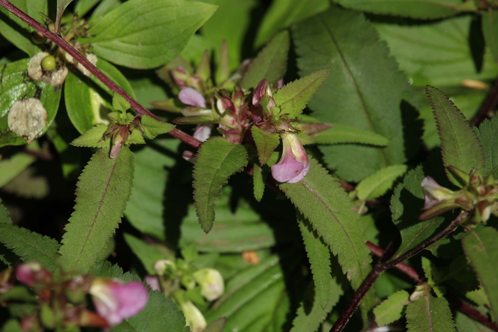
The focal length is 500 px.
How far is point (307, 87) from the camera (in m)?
0.132
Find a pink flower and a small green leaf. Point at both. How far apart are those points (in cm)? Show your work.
Pink flower: pixel (118, 299), depth ~ 10.6 cm
Small green leaf: pixel (331, 219), depth ~ 13.6 cm
Gap across the image ~ 5.2 cm
Depth gap = 13.6 - 10.6 = 3.0 cm
Distance = sqrt(gap across the image**2 + depth gap**2) = sqrt(5.2**2 + 3.0**2) = 6.0 cm
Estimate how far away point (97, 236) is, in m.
0.128
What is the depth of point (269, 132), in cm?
13.2
